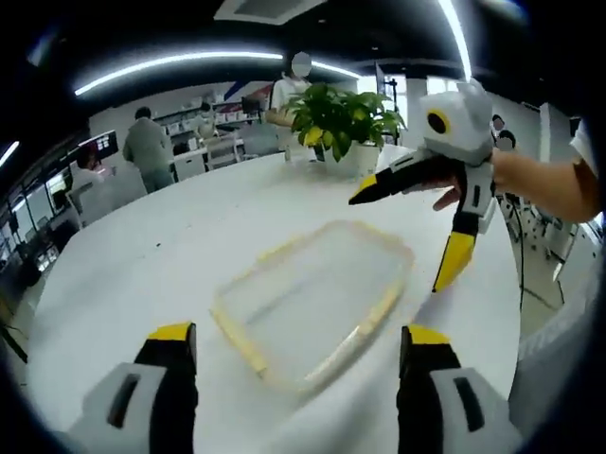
deeper of the spot at pixel 280,219 and the spot at pixel 377,74 ... the spot at pixel 377,74
more distant: the spot at pixel 299,178 or the spot at pixel 238,107 ... the spot at pixel 238,107
the spot at pixel 152,245 depth estimate ... 14 inches
the spot at pixel 198,249 to the spot at pixel 299,178 dist ... 17 inches
greater camera distance (the spot at pixel 153,136, the spot at pixel 198,249) ... the spot at pixel 153,136
the spot at pixel 280,219 ↔ the spot at pixel 152,245 distance ... 11 inches
